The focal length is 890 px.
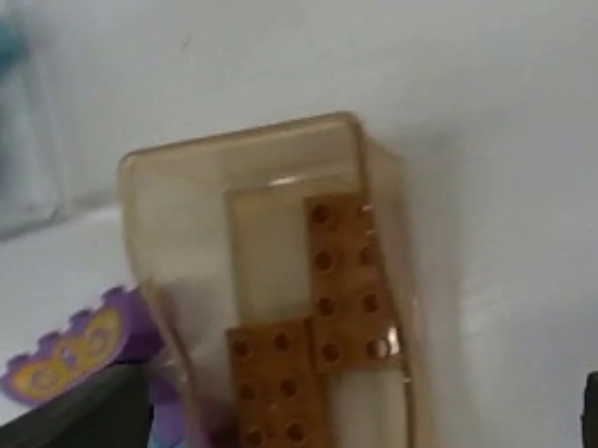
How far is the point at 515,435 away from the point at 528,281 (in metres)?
0.054

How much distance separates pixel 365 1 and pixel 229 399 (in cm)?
15.5

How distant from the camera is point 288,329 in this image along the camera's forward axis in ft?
1.028

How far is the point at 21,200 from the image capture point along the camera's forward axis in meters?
0.374

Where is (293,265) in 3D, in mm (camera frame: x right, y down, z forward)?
(-2, 16, 329)

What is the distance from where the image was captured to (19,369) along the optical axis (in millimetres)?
332

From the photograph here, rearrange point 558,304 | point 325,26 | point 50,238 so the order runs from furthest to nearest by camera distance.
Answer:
1. point 50,238
2. point 325,26
3. point 558,304

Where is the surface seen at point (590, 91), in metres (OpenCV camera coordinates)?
(0.099, -0.045, 0.297)

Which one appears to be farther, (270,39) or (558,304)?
(270,39)

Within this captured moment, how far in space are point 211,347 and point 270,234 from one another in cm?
4.8

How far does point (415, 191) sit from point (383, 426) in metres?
0.085

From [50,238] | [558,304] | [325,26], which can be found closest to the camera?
[558,304]

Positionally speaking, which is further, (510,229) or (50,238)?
(50,238)

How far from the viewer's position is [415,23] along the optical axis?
32.1 centimetres

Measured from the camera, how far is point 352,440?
31.8 centimetres

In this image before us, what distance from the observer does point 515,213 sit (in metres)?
0.303

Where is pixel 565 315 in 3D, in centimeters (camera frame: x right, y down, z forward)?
(9.1, 3.1, 29.5)

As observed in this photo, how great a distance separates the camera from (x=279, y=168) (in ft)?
1.026

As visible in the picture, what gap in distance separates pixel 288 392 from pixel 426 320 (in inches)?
2.17

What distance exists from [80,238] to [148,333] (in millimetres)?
58

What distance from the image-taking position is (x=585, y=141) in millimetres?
297

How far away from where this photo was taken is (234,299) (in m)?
0.338
